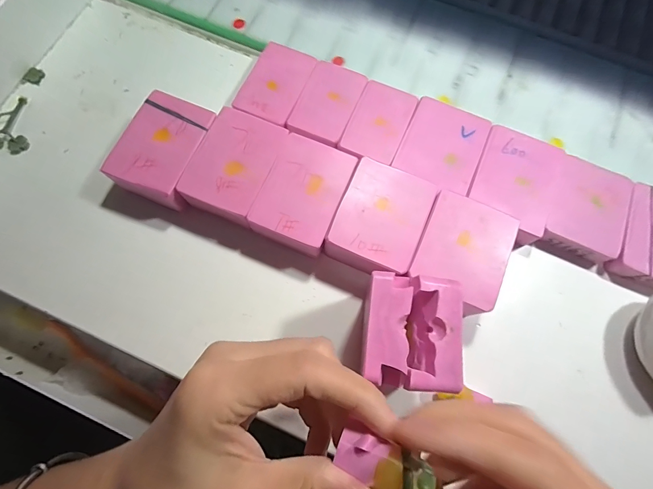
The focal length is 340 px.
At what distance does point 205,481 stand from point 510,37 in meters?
0.386

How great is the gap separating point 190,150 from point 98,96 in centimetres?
12.1

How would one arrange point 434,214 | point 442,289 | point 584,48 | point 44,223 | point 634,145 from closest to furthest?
point 442,289
point 434,214
point 44,223
point 634,145
point 584,48

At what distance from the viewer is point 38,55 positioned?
28.4 centimetres

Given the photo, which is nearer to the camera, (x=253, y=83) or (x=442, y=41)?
(x=253, y=83)

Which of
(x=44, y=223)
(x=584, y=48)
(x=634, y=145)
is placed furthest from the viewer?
(x=584, y=48)

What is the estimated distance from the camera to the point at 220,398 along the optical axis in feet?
0.394

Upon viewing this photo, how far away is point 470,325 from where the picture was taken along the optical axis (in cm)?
23.8

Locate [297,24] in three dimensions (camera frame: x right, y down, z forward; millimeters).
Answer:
(-26, -197, 302)

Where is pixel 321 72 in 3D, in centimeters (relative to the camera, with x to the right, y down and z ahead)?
(-0.4, -13.9, 27.3)

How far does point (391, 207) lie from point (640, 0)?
1.191ft

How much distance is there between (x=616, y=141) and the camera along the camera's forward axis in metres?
0.277

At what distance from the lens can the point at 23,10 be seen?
0.263m

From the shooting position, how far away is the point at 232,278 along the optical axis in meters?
0.243

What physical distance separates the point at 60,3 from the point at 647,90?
505mm

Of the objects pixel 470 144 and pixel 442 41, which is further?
pixel 442 41

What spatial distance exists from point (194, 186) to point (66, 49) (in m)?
0.199

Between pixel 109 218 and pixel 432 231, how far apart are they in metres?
0.232

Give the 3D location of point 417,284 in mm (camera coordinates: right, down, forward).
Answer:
(47, 20, 174)

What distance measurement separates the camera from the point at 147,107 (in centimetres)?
24.0

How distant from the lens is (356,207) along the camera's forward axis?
0.223 metres

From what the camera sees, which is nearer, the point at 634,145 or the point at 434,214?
the point at 434,214

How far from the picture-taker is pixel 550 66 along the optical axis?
0.294 m
